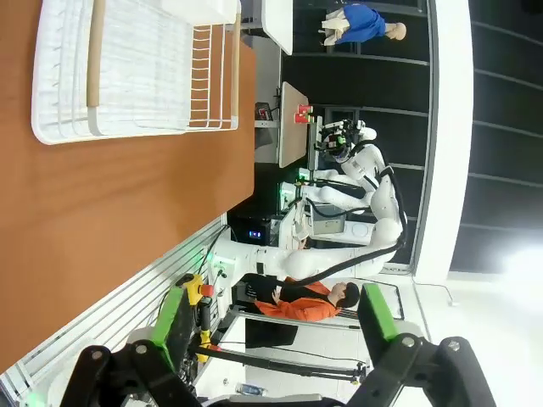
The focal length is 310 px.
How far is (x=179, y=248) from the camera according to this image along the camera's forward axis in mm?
891

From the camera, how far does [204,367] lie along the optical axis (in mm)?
1037

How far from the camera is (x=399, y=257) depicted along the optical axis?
5.002 m

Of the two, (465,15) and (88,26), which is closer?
(88,26)

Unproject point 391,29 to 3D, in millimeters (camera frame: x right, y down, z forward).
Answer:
(1084, -1602, 2264)

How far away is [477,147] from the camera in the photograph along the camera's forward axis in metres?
4.126

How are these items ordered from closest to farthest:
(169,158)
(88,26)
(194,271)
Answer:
(88,26), (169,158), (194,271)

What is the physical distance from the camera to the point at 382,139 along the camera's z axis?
457.9 centimetres

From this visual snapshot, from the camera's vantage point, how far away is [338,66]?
14.532 ft

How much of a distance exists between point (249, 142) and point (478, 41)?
15.995ft

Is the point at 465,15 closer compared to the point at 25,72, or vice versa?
the point at 25,72

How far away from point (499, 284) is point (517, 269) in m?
0.580

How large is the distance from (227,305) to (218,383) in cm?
35.9

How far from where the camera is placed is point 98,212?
451 millimetres

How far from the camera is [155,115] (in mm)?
574

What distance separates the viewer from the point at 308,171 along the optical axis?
296.9 centimetres

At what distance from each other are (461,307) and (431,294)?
0.567 meters

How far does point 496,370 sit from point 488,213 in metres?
2.854

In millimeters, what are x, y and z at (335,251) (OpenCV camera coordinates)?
(228, 147, 1044)

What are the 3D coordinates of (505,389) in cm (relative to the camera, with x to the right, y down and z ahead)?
(242.8, 186.5, 207.7)

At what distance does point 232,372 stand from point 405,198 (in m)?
4.259

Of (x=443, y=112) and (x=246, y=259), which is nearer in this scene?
(x=246, y=259)

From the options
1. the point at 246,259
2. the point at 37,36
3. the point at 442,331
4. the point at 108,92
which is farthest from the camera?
the point at 442,331
